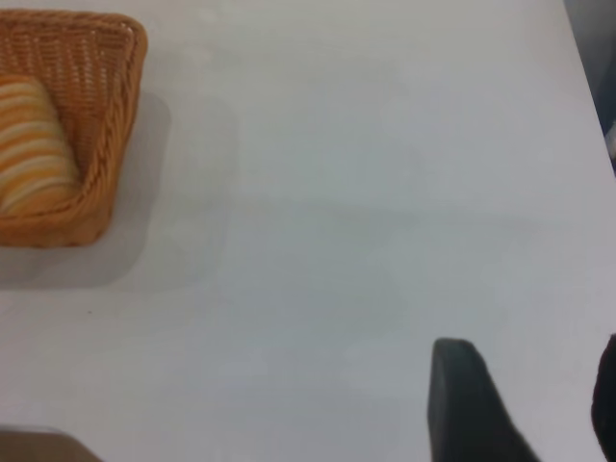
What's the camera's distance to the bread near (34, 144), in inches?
17.4 in

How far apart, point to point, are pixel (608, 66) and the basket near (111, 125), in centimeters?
57.7 cm

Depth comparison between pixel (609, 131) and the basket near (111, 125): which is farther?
pixel (609, 131)

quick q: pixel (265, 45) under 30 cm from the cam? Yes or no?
no

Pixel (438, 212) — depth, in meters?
0.501 m

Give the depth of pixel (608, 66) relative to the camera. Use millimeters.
689 mm

